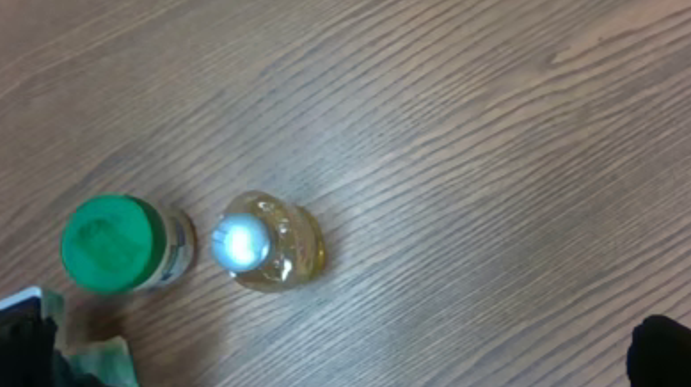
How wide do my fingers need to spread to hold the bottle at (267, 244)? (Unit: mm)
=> roughly 61 mm
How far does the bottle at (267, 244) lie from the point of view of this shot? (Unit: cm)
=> roughly 37.2 cm
